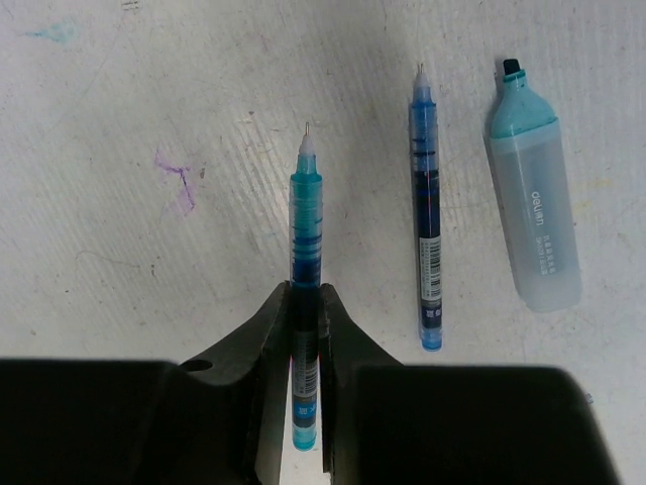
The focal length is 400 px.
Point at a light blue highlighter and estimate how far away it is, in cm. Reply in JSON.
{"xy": [533, 192], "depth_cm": 14.7}
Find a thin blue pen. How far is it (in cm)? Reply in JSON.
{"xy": [305, 201], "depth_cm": 11.5}
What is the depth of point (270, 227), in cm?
17.8
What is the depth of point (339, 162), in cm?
16.3
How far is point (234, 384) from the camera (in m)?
0.055
